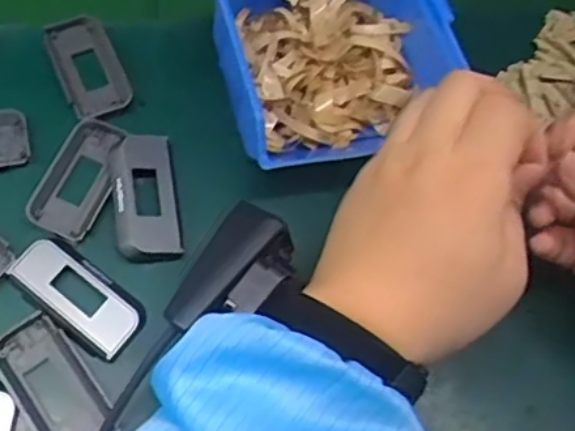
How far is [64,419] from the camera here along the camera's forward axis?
0.36 metres

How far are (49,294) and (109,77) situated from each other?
0.473 ft

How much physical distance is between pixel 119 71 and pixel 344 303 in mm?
214

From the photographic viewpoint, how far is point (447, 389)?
40.5 centimetres

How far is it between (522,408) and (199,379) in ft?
0.63

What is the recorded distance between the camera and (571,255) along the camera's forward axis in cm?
40.4

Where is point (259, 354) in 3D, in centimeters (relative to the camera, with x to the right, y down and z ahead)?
(-1.2, 5.6, 29.9)

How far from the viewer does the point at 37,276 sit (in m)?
0.38

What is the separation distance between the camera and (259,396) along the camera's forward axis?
0.30 m

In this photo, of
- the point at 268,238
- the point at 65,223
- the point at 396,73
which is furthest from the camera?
the point at 396,73

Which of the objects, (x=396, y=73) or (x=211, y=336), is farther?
(x=396, y=73)

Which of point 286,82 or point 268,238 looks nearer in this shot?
point 268,238

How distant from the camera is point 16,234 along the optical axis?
0.39 m

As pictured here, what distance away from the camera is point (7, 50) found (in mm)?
445

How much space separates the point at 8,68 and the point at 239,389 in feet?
0.87

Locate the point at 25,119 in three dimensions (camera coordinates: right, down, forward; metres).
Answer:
(-0.157, -0.058, 0.423)

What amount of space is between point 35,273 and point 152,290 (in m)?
0.06

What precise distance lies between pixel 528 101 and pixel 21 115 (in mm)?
307

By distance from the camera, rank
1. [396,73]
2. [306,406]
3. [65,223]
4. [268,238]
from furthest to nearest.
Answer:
[396,73]
[65,223]
[268,238]
[306,406]

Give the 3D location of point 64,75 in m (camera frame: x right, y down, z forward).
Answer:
(-0.138, -0.088, 0.443)

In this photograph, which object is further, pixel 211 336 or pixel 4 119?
pixel 4 119

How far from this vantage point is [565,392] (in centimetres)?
41.3

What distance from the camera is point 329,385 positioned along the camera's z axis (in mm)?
297
